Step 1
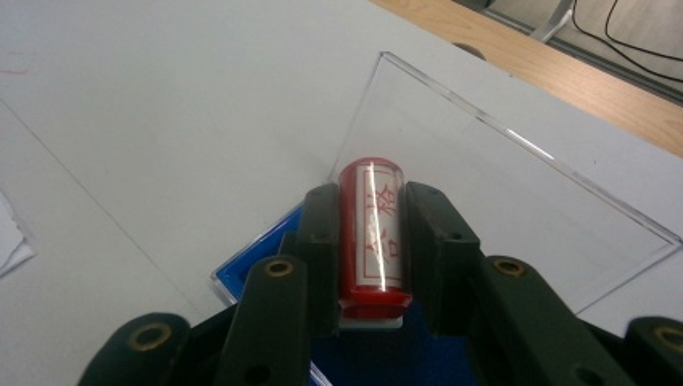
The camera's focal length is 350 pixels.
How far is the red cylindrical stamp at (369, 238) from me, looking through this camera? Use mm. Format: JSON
{"answer_mm": 91}
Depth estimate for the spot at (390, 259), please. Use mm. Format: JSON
{"answer_mm": 89}
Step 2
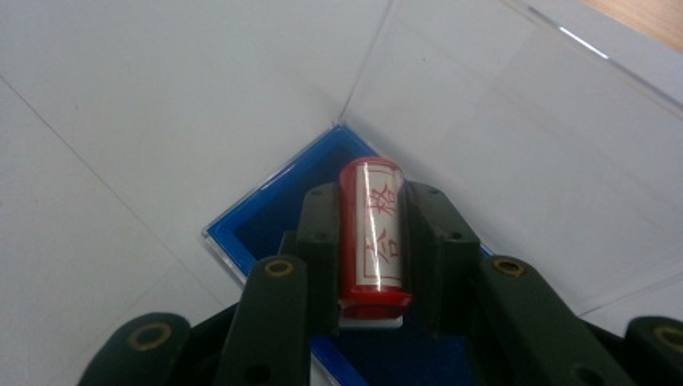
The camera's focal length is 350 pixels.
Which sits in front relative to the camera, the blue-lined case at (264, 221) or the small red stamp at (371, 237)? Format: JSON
{"answer": "small red stamp"}
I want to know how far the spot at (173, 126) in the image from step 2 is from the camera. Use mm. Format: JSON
{"answer_mm": 189}
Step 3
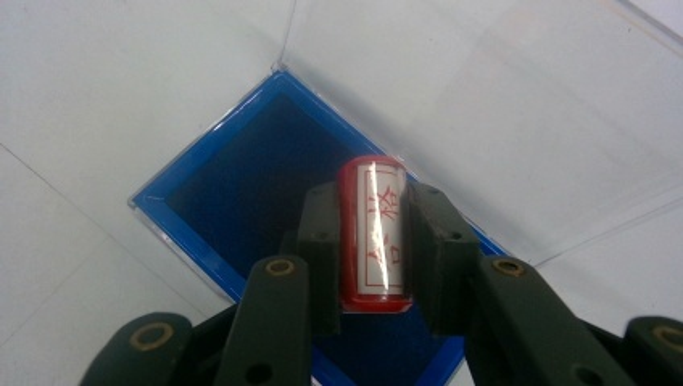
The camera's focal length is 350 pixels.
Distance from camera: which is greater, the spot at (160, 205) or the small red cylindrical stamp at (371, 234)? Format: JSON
{"answer": "spot at (160, 205)"}
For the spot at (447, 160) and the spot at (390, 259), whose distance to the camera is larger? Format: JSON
{"answer": "spot at (447, 160)"}
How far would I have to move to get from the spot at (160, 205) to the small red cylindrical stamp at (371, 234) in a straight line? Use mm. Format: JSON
{"answer_mm": 88}
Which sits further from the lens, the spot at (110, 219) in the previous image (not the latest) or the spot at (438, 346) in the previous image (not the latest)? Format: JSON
{"answer": "spot at (110, 219) in the previous image (not the latest)"}
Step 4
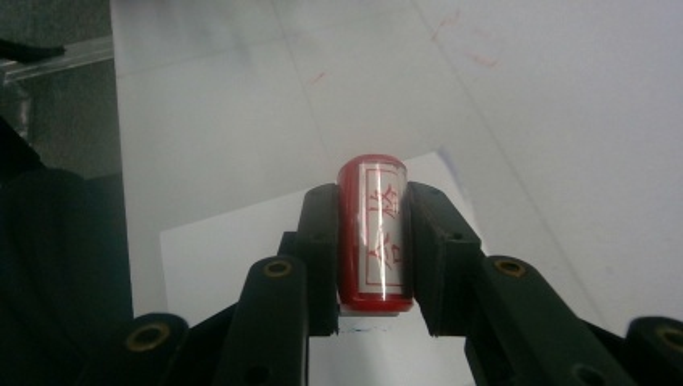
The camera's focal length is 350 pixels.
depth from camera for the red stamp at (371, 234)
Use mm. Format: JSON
{"answer_mm": 93}
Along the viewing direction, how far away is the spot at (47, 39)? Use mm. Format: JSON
{"answer_mm": 918}
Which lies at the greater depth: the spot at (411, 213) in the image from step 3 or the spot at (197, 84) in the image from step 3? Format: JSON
{"answer": "spot at (197, 84) in the image from step 3"}
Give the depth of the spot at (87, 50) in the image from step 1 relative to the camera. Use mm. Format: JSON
{"answer_mm": 287}
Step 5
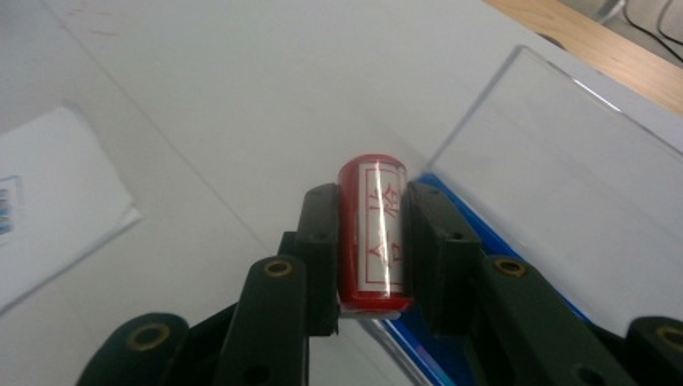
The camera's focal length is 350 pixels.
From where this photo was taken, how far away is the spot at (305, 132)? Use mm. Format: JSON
{"answer_mm": 239}
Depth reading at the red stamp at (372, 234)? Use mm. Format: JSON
{"answer_mm": 93}
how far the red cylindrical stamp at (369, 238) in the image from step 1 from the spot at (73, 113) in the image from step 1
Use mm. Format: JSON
{"answer_mm": 266}
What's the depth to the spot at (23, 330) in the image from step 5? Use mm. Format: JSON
{"answer_mm": 171}
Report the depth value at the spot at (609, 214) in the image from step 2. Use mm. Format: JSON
{"answer_mm": 181}
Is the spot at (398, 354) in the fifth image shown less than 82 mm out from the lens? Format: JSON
{"answer": false}
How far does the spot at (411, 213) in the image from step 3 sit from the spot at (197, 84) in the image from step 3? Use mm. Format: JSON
{"answer_mm": 126}
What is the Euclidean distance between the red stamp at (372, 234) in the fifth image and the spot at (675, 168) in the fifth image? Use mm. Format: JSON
{"answer_mm": 275}
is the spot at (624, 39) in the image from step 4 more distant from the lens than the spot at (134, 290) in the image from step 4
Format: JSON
{"answer": true}
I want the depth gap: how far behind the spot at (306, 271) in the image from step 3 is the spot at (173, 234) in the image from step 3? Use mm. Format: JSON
{"answer_mm": 63}
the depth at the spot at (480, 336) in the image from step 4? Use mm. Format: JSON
{"answer_mm": 71}
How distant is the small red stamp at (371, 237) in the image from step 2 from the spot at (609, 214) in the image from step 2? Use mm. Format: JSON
{"answer_mm": 160}
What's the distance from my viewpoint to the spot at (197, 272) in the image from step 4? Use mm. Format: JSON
{"answer_mm": 163}
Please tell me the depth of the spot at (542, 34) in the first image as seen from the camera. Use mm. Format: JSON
{"answer_mm": 1312}
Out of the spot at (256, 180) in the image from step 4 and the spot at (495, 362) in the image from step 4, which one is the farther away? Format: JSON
{"answer": "spot at (256, 180) in the image from step 4"}
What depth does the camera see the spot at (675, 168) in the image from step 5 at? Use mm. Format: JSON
{"answer_mm": 245}
